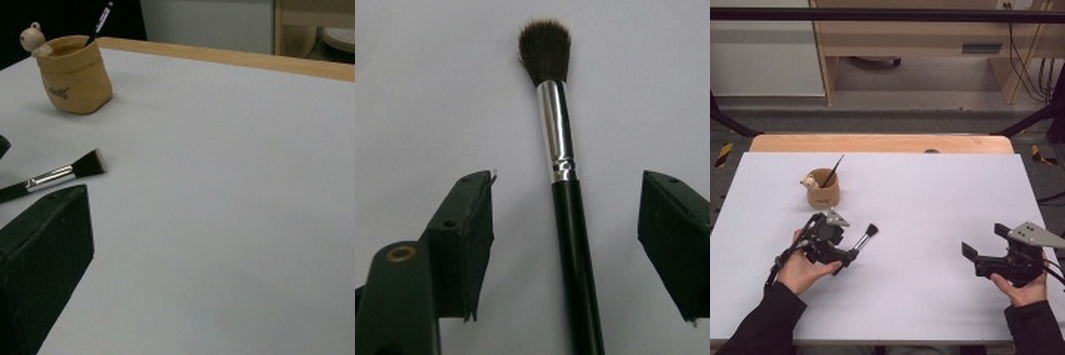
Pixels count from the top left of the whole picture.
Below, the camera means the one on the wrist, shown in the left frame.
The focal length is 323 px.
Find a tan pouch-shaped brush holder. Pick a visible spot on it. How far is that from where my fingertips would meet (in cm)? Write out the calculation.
Where the fingertips would meet: at (230, 195), depth ~ 11.2 cm
Tan pouch-shaped brush holder: at (73, 73), depth ~ 37.5 cm
Forward = object depth - fingertip depth = 37.5 - 11.2 = 26.3 cm
Right of the fingertips ~ -16.3 cm
Down from the fingertips ~ -12.8 cm
Total distance = sqrt(forward**2 + right**2 + down**2) = sqrt(26.3**2 + (-16.3)**2 + (-12.8)**2) = 33.5 cm
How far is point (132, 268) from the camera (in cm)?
23.2
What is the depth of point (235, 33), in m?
1.515
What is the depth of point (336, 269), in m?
0.212
